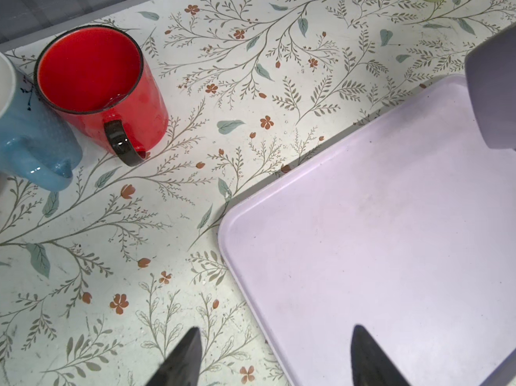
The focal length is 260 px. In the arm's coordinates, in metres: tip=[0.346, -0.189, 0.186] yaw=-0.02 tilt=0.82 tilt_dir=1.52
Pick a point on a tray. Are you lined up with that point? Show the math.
Tray: pixel (407, 261)
Spot straight below the gripper: (266, 314)
Offset right in the image ≈ 0.148 m
Offset up in the image ≈ 0.048 m
Image right, in the arm's axes = (cos(yaw), sin(yaw)) = (cos(-0.02), sin(-0.02)) = (1.000, -0.020)
Image up, in the arm's axes = (-sin(yaw), cos(yaw)) = (0.020, 1.000)
Move = offset right × image right + offset up × image up = 0.148 × (1.000, -0.020) + 0.048 × (0.020, 1.000) = (0.149, 0.045) m
Goal = tip + move = (0.346, -0.189) + (0.149, 0.045) = (0.495, -0.144) m
Distance to move = √(0.149² + 0.045²) = 0.156 m
Lined up (within 0.02 m)? 0.156 ≥ 0.02, so no
